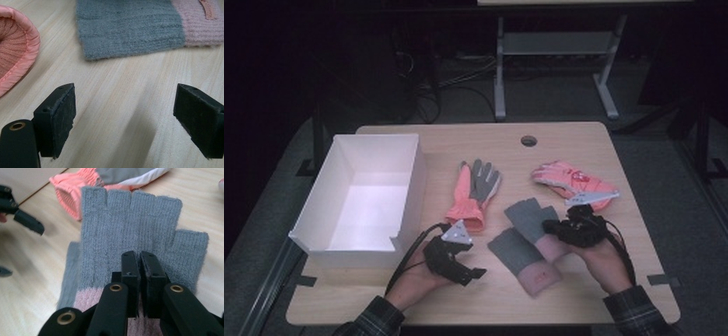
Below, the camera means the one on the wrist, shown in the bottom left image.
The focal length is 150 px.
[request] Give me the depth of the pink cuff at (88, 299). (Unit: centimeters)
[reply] 12.0
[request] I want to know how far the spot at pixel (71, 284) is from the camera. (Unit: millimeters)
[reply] 189
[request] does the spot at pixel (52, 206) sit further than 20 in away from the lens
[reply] No.
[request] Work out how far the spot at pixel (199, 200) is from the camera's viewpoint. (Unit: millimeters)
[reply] 215
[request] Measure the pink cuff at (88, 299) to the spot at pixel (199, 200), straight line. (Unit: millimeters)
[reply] 208
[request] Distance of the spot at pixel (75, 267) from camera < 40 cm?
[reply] Yes.
